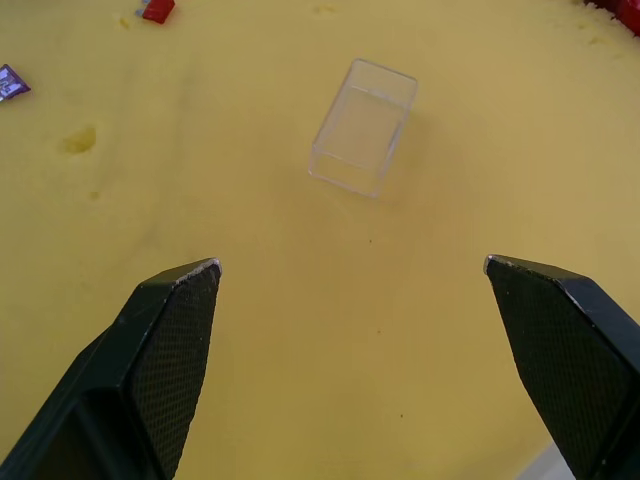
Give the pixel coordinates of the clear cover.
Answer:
[362, 126]

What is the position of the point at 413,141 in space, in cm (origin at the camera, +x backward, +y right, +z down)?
(-20.0, 4.8, -4.9)

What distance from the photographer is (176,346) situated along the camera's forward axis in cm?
7.3

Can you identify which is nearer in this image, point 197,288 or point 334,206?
point 197,288

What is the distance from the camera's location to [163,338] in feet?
0.221

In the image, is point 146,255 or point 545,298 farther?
point 146,255

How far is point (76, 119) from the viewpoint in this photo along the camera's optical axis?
19.0 centimetres

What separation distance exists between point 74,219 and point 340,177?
4.74 inches

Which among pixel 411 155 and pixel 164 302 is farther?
pixel 411 155

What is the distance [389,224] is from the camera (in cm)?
18.1

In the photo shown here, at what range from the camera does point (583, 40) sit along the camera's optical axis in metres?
0.256

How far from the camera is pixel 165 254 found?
16.5 centimetres

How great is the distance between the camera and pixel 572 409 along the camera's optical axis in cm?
6.9

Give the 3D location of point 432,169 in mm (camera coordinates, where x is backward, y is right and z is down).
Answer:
(-194, 56, -34)

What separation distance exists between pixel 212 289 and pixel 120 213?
0.326 feet

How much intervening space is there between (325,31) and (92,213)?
0.535 ft

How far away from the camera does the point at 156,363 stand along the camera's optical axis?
0.211ft

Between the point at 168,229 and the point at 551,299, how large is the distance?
0.483ft
